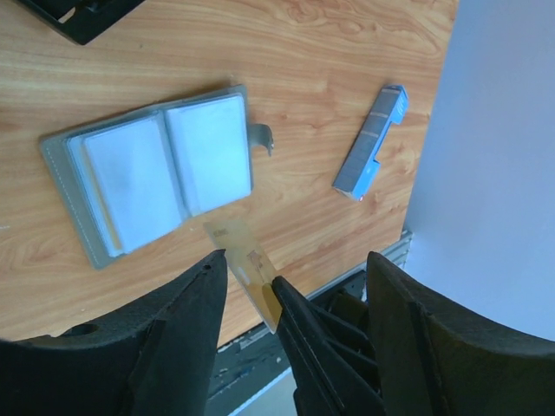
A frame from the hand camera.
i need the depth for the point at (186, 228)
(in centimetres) 34.2
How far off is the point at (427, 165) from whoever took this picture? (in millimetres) 761
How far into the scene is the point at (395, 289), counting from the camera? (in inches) 4.0
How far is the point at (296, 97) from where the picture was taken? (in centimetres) 39.3
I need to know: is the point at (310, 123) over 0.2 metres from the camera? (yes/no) Yes
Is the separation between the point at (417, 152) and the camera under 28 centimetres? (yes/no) No
